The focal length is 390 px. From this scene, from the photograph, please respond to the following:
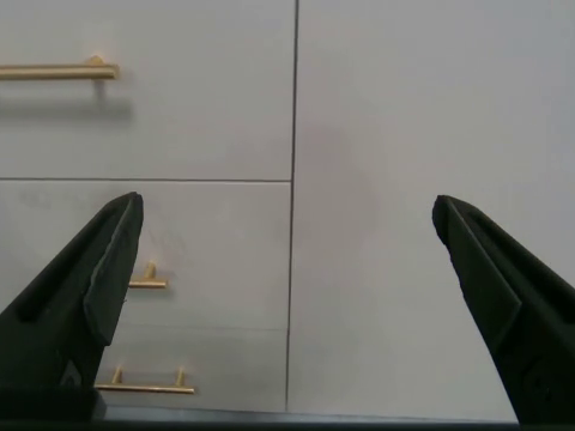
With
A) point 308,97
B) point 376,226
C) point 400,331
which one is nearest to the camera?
point 308,97

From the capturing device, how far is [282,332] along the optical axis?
0.525m

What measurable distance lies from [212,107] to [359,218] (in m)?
0.183

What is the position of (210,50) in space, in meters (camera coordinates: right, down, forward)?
(-0.058, -0.123, 0.287)

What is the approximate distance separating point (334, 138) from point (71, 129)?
0.753 ft

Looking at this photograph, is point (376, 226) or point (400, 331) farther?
point (400, 331)

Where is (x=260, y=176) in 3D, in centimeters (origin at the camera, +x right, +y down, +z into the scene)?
(-2.6, -3.6, 36.5)

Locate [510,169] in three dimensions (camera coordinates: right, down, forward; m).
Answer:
(0.202, -0.042, 0.367)

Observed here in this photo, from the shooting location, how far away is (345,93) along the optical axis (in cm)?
31.4

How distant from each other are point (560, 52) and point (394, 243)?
0.704 ft

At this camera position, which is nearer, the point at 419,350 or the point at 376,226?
the point at 376,226

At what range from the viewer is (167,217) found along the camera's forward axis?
1.291 ft

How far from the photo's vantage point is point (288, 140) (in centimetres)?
34.0

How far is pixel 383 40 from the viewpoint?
28.6cm

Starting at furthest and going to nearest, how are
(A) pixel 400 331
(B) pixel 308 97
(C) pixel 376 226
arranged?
(A) pixel 400 331, (C) pixel 376 226, (B) pixel 308 97

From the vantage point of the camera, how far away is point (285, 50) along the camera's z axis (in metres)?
0.289

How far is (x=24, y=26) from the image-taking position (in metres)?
0.270

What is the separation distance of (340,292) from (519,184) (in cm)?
21.8

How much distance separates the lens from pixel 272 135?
0.337 metres

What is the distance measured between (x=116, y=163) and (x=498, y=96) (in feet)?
1.083

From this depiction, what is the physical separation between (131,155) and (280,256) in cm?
18.9

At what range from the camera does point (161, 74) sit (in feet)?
0.979
